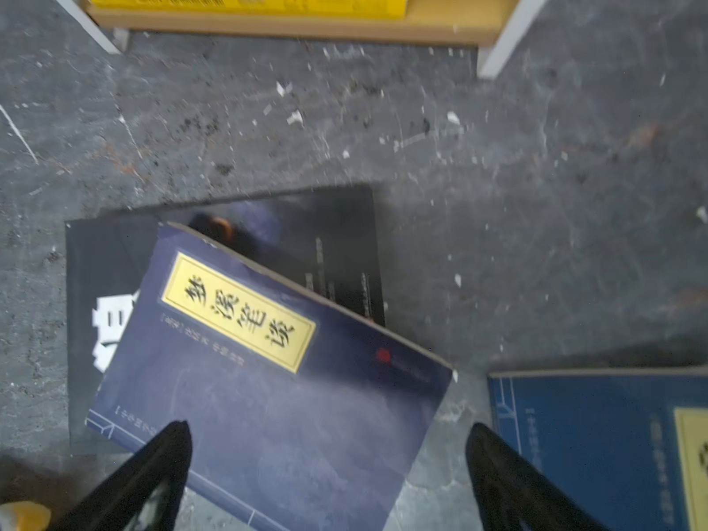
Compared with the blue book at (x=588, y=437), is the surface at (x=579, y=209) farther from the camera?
Yep.
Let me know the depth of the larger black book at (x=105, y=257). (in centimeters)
18.7 cm.
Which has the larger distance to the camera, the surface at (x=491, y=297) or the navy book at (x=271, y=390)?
The surface at (x=491, y=297).
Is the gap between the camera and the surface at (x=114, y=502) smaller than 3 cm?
Nope.
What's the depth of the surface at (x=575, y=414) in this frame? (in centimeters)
18.2 cm.
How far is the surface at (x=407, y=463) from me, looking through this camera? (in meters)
0.169 m.
